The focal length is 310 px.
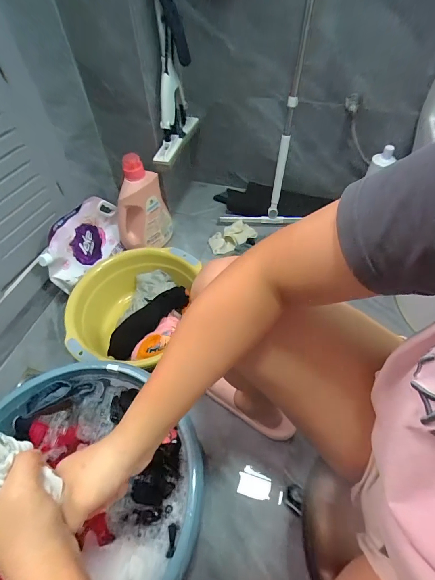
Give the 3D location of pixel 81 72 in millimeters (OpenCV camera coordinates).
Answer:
(-418, -669, 952)

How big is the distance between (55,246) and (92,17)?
0.63m

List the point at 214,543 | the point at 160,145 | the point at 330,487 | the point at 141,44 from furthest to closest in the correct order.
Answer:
the point at 160,145
the point at 141,44
the point at 214,543
the point at 330,487

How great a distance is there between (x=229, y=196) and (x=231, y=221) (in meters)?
0.15

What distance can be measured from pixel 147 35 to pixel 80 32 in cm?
19.2

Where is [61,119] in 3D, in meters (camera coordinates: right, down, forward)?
(-0.529, -0.577, 1.048)

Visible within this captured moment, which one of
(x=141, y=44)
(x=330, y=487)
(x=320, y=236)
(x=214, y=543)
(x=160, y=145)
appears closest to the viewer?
(x=320, y=236)

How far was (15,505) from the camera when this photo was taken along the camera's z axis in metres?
0.25

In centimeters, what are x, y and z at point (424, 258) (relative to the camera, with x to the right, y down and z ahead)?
(14.6, -2.2, 21.8)

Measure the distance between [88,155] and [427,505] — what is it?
1301 mm

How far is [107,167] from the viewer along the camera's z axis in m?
1.20

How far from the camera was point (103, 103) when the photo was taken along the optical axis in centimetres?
101.9

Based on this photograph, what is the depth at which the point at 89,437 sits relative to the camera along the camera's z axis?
1.964ft

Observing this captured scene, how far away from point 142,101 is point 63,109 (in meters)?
0.27

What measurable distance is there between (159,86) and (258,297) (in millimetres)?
924

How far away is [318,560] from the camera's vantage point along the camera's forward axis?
0.44 m

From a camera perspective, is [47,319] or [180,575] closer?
[180,575]

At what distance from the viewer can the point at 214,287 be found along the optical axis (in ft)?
1.04

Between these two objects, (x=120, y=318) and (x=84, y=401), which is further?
(x=120, y=318)

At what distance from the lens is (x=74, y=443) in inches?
23.76

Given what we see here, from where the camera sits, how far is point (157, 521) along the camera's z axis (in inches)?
20.29

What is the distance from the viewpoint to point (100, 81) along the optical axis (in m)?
0.96

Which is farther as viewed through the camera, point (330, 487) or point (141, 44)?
point (141, 44)
